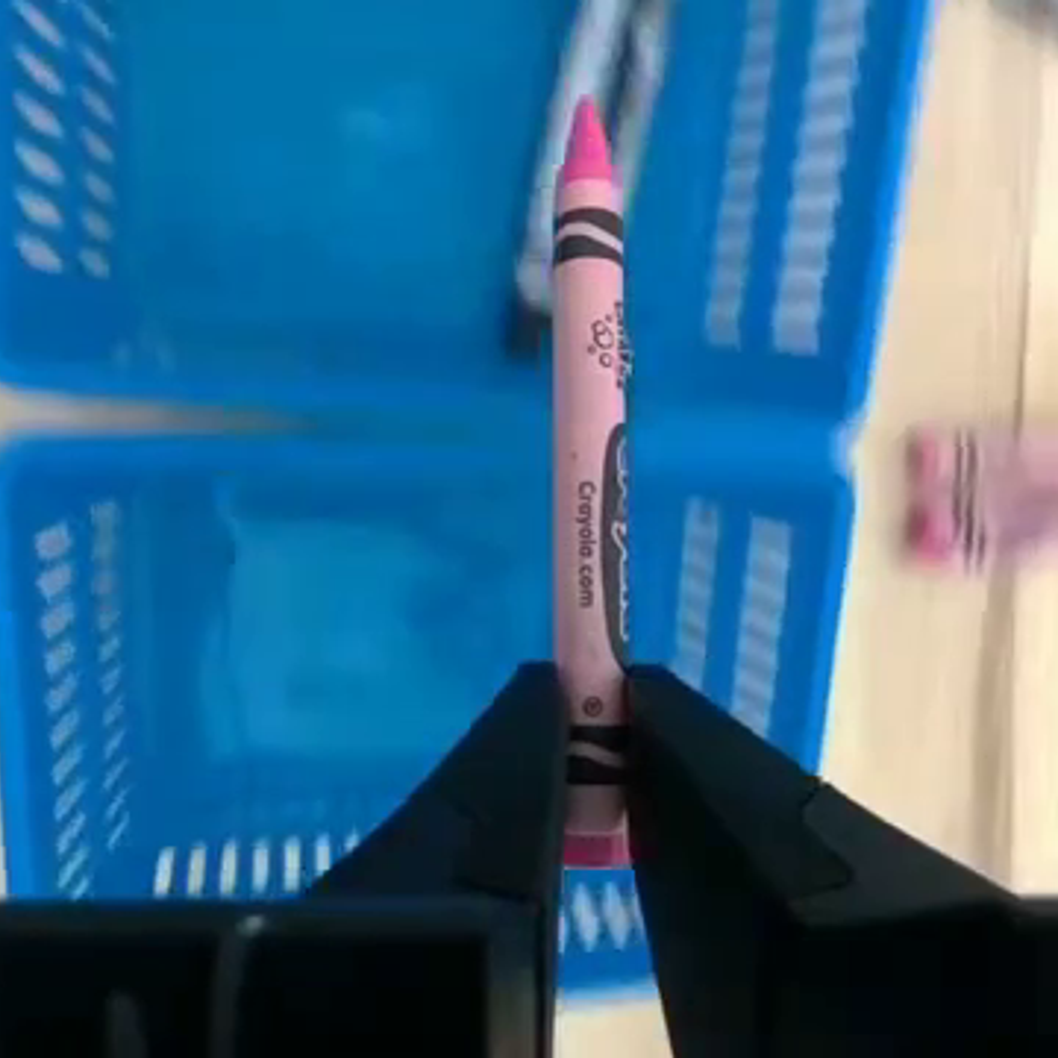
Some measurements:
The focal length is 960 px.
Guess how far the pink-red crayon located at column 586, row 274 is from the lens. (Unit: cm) 10.8 centimetres
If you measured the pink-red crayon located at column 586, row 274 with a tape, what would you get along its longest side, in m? 0.090 metres
